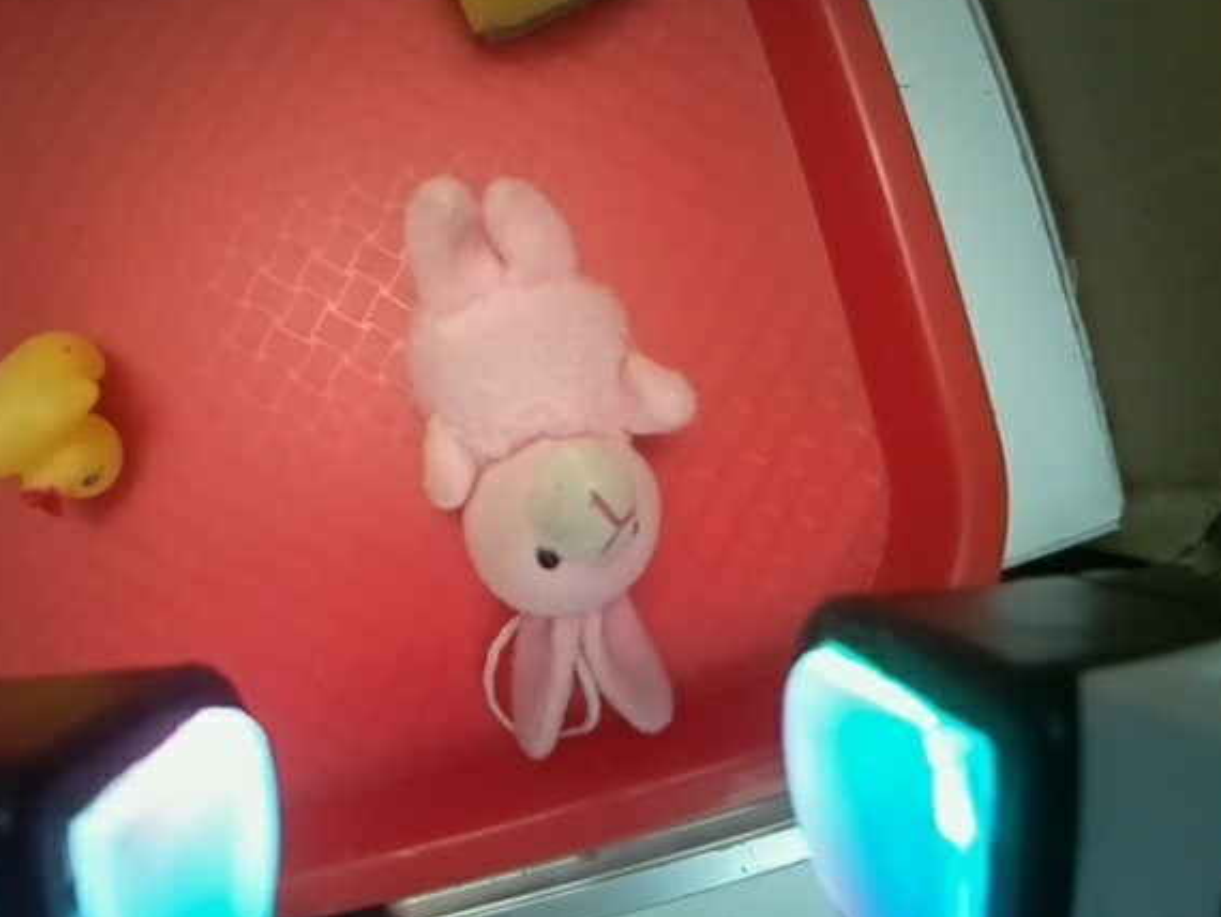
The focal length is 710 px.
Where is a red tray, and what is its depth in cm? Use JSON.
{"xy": [161, 157], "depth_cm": 14.7}
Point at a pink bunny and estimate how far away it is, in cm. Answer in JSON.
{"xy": [536, 388], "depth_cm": 12.0}
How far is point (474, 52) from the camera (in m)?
0.15
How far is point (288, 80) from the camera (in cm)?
14.8
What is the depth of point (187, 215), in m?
0.15
